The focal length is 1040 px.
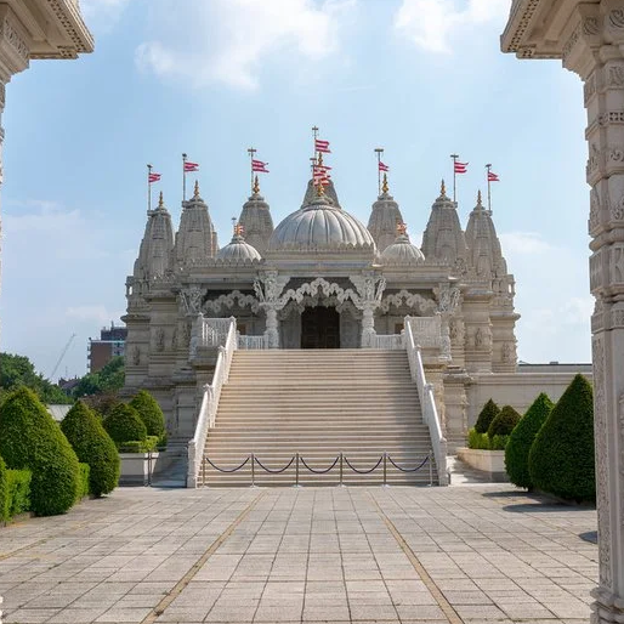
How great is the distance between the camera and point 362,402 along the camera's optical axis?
3064 centimetres

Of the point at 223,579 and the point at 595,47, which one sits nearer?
the point at 595,47

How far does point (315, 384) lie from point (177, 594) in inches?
864

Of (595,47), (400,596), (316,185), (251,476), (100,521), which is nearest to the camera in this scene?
(595,47)

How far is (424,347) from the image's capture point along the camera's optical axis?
3548cm

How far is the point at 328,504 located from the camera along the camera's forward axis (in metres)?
20.4

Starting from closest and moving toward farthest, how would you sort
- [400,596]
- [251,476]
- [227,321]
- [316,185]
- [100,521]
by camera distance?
1. [400,596]
2. [100,521]
3. [251,476]
4. [227,321]
5. [316,185]

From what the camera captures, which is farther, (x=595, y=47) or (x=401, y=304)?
(x=401, y=304)

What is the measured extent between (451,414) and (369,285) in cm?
625

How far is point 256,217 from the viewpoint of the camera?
2349 inches

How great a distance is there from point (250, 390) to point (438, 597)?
21917 mm

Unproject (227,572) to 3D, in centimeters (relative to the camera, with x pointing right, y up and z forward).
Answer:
(-96, -297, 1181)

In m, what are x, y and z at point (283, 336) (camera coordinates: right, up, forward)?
(-1.21, -1.06, 44.05)

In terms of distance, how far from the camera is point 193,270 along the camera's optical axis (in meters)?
43.5

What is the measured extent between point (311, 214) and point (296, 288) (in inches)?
206

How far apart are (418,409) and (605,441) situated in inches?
881

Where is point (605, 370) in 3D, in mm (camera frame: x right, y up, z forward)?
(2114, -425, 7527)

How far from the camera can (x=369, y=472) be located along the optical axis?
84.7ft

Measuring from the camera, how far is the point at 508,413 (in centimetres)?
2771

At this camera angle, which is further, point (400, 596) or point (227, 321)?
point (227, 321)

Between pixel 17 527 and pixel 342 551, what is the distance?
6.06 metres

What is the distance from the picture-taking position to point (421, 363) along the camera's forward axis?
107 feet

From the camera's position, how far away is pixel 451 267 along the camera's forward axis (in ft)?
143
